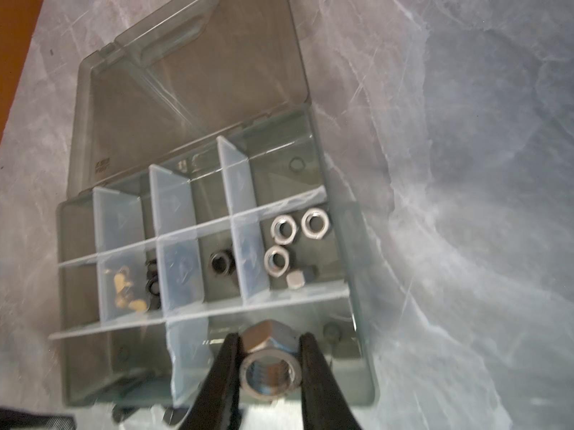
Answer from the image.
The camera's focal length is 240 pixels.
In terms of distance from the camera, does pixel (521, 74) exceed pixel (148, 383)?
no
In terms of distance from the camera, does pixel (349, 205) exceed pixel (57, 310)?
no
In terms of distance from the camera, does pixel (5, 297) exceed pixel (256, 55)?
yes
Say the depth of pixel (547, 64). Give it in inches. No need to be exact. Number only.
7
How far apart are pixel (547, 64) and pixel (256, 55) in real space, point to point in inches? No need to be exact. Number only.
9
